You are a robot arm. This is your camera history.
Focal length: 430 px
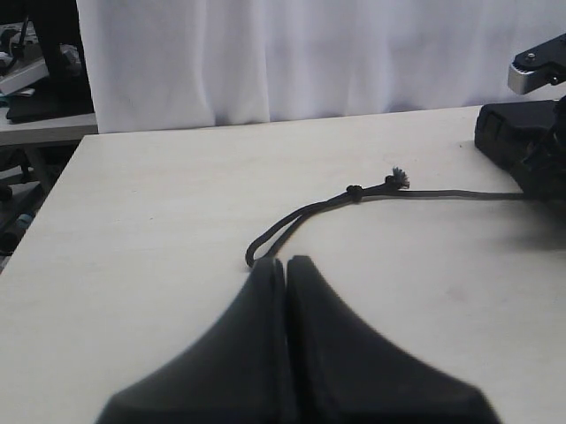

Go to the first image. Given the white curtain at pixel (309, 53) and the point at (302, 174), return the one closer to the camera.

the point at (302, 174)

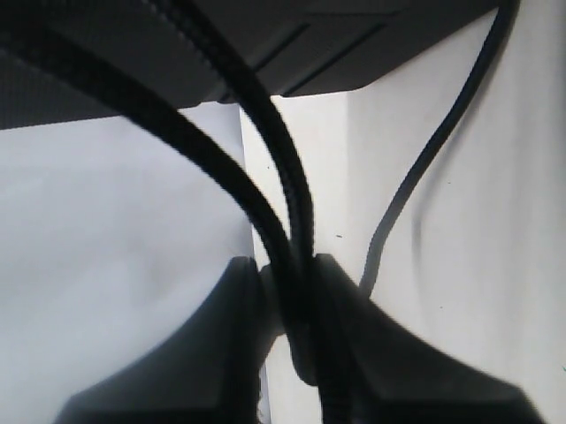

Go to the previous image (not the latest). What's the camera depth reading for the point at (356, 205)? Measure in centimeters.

about 48.5 cm

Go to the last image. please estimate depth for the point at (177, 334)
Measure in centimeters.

about 7.8 cm

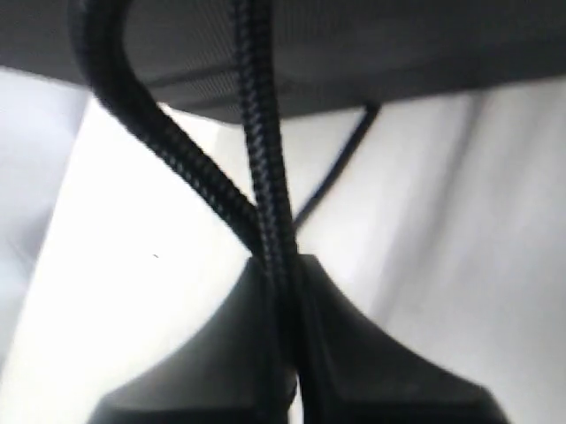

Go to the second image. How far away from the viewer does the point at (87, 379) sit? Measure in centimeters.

about 35.2 cm

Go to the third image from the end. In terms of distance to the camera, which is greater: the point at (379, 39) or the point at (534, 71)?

the point at (379, 39)

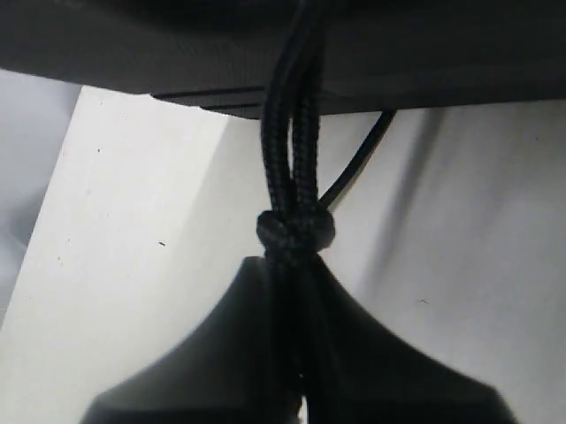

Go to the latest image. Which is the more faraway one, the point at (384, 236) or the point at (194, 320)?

the point at (194, 320)

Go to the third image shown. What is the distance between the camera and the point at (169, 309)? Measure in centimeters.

about 28.7 cm

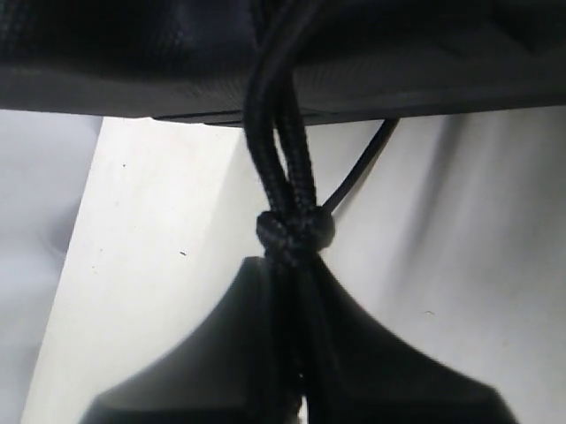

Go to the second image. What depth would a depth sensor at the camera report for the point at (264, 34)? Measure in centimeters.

about 14.8 cm

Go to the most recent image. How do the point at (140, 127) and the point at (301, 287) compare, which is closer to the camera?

the point at (301, 287)

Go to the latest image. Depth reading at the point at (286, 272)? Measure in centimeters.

about 10.3 cm

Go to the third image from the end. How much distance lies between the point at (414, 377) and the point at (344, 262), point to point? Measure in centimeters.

about 16.9 cm

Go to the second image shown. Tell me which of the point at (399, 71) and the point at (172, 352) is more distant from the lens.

the point at (399, 71)

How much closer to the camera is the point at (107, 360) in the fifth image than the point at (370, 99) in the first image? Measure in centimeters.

33.2 cm

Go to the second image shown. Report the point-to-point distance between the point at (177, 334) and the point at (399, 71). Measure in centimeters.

about 20.4 cm

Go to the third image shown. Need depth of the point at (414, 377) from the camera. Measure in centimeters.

about 6.0 cm

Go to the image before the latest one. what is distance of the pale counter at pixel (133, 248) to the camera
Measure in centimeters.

about 31.7 cm

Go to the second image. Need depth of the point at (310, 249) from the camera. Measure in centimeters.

about 11.3 cm

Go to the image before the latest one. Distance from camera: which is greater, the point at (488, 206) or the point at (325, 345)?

the point at (488, 206)

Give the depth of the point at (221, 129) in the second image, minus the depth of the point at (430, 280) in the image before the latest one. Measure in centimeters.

16.9 cm

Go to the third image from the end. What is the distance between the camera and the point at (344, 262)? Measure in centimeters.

about 22.8 cm

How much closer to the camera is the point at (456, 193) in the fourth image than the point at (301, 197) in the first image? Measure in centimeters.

26.9 cm

